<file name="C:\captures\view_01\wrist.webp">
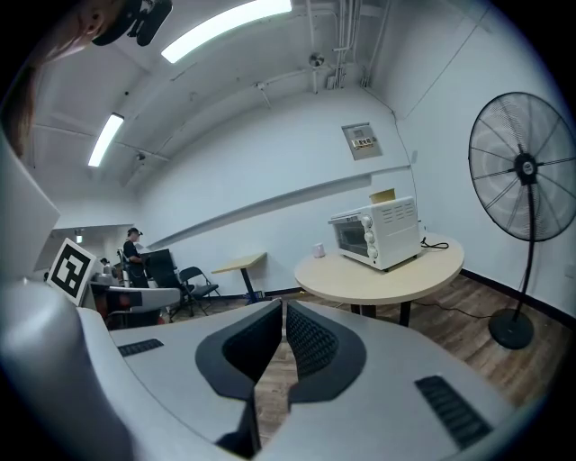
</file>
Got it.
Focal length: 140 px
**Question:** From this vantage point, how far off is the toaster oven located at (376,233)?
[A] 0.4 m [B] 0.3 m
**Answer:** A

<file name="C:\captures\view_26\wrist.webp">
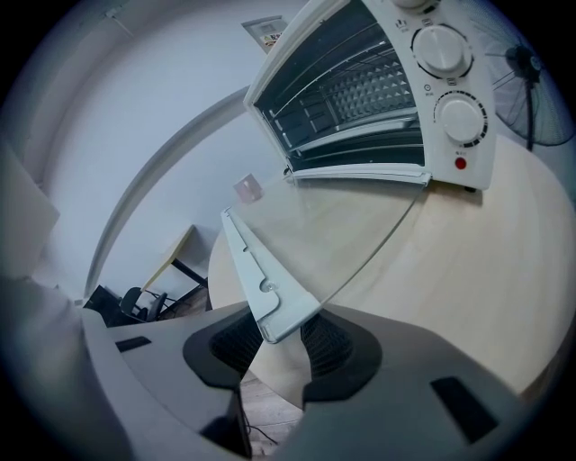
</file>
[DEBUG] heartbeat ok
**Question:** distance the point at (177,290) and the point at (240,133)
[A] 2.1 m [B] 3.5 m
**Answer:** A

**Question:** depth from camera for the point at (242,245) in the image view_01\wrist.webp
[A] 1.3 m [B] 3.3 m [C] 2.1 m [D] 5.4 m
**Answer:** C

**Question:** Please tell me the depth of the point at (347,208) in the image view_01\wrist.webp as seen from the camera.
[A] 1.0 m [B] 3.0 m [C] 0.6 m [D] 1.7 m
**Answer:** D

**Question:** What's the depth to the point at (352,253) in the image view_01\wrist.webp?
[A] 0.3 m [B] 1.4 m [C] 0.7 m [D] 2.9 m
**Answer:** C

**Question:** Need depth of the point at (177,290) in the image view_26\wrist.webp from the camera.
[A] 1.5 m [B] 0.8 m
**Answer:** A

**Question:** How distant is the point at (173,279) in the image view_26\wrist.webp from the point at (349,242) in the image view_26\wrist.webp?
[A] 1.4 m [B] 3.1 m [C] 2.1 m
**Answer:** C

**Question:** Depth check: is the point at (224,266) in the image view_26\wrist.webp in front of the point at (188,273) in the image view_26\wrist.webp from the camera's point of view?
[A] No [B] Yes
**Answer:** B

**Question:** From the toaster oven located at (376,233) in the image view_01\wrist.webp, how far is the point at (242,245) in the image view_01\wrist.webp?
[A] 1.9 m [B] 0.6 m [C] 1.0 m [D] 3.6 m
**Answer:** A

